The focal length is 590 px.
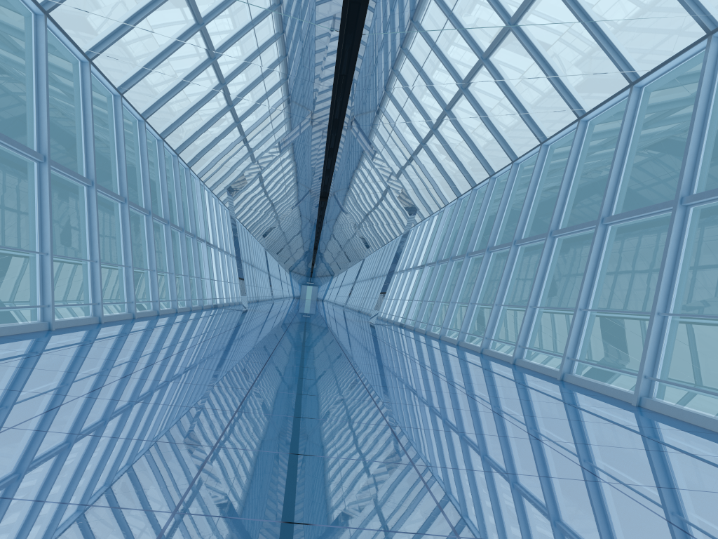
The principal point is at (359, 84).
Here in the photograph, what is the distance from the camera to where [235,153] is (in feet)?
50.6

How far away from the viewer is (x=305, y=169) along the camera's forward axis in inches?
578

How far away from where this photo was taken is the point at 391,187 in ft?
56.5

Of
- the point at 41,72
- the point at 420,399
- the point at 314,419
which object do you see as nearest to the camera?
the point at 314,419

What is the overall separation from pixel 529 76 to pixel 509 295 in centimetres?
2105

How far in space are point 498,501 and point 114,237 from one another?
26376 millimetres

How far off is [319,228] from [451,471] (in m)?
25.0

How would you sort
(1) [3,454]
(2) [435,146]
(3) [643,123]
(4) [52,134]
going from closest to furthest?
(1) [3,454] → (2) [435,146] → (4) [52,134] → (3) [643,123]

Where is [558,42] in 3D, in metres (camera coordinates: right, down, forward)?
(2.53, -0.53, 7.53)

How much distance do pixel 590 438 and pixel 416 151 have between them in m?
8.75

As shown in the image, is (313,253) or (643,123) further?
(313,253)

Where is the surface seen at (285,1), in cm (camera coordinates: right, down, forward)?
(-79, -89, 637)

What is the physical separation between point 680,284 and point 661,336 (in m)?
31.9

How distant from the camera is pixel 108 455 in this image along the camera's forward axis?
266 centimetres

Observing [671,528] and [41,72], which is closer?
[671,528]

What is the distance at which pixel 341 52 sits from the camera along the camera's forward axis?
7.60 m

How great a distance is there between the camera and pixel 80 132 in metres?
31.1

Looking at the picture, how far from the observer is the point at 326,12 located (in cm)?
633

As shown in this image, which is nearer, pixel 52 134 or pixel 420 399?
pixel 420 399

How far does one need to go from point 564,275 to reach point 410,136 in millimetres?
21087

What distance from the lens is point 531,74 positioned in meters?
8.67

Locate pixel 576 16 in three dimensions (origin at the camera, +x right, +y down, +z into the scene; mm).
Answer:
(2494, -776, 6801)

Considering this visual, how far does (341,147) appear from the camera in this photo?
1189 cm
